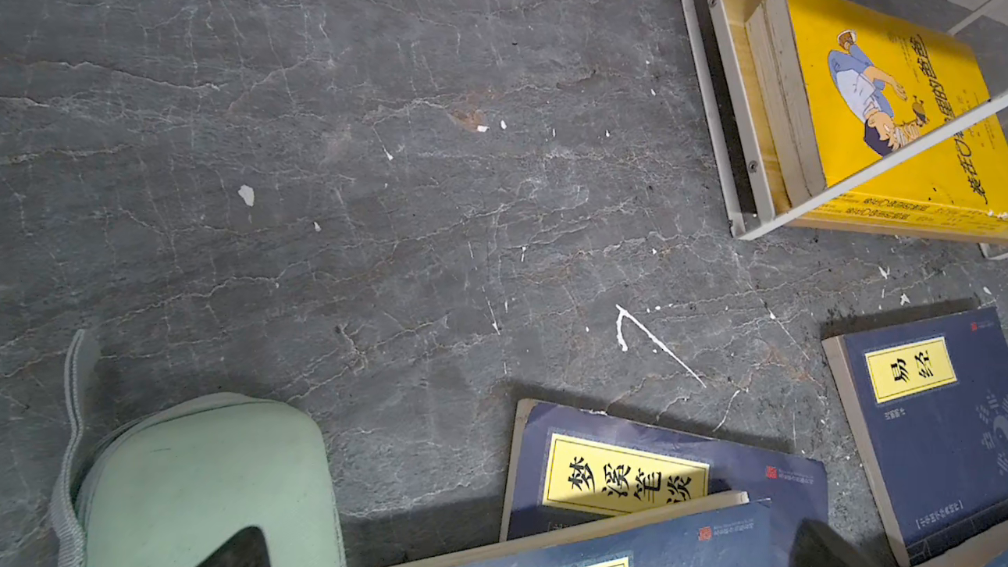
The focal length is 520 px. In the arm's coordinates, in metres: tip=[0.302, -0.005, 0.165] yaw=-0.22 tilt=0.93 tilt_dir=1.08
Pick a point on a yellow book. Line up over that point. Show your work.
Yellow book: pixel (869, 78)
Where the gripper would land: (409, 535)
Offset right in the image ~ 0.282 m
Offset up in the image ~ 0.262 m
Image right, in the arm's axes = (cos(yaw), sin(yaw)) = (cos(-0.22), sin(-0.22)) = (0.976, -0.218)
Image up, in the arm's axes = (-sin(yaw), cos(yaw)) = (0.218, 0.976)
Move = offset right * image right + offset up * image up = 0.282 * (0.976, -0.218) + 0.262 * (0.218, 0.976) = (0.332, 0.194) m
Goal = tip + move = (0.302, -0.005) + (0.332, 0.194) = (0.634, 0.189) m
Length of the move = sqrt(0.332**2 + 0.194**2) = 0.385 m
Lined up already (within 0.02 m)? 0.385 >= 0.02, so no
